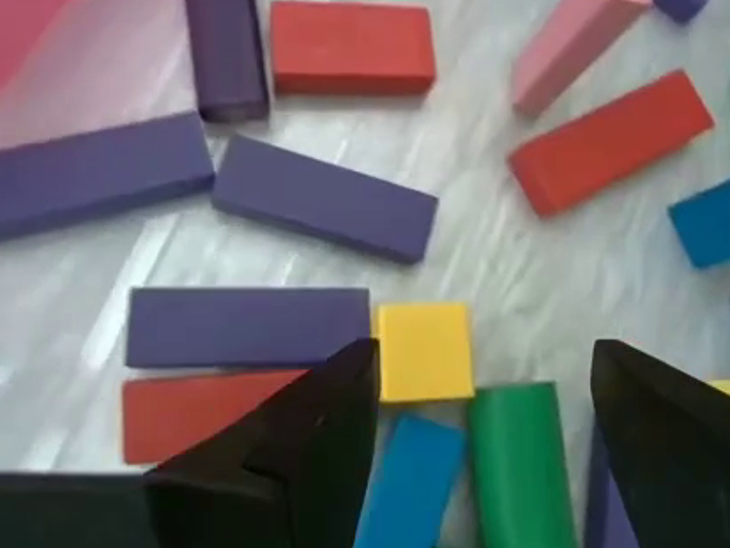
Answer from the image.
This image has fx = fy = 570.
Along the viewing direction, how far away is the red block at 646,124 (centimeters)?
Roughly 23.5 cm.
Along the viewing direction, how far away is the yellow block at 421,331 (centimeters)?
Roughly 18.0 cm.
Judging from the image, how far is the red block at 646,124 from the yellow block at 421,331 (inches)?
Straight line: 5.3 in.
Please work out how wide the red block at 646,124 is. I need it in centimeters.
It measures about 3.0 cm.
